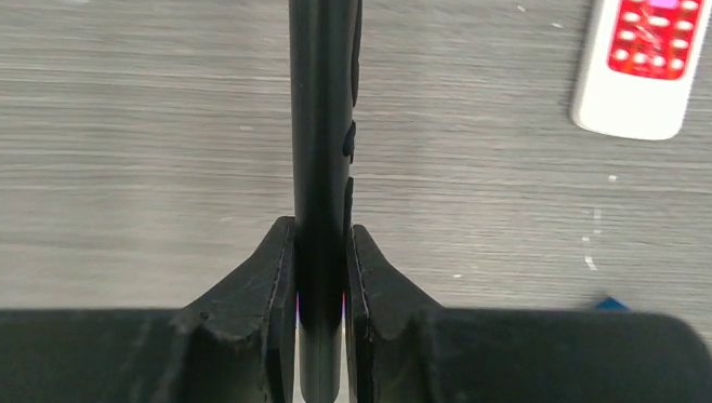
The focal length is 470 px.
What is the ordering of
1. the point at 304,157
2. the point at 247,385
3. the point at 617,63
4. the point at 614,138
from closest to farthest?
1. the point at 247,385
2. the point at 304,157
3. the point at 617,63
4. the point at 614,138

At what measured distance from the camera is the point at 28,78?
9.74 inches

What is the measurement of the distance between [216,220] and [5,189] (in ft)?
0.405

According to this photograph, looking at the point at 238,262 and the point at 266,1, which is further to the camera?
the point at 238,262

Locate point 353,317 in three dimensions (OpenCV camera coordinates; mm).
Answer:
(-1, 20, 83)

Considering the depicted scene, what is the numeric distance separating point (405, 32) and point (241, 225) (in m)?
0.141

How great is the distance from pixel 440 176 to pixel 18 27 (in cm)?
24.8

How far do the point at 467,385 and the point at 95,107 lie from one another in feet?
0.904

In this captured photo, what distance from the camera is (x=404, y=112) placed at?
0.259 m

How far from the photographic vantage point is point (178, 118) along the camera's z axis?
255mm

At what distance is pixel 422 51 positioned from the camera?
254 millimetres

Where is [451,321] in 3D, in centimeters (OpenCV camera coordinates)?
(0.7, 0.9, 3.5)

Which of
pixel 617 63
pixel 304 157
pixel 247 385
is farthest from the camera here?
pixel 617 63

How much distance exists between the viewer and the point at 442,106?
259 mm

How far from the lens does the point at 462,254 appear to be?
0.899 feet

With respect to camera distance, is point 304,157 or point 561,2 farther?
point 561,2

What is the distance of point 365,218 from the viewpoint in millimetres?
268

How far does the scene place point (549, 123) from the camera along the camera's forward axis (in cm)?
26.3

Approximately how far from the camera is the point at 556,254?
0.906ft

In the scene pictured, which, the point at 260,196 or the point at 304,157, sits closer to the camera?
the point at 304,157

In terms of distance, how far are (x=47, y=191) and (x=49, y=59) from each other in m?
0.074

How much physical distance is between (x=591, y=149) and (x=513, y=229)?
6.2 centimetres

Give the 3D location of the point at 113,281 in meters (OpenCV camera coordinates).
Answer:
(-0.143, 0.047, 0.269)
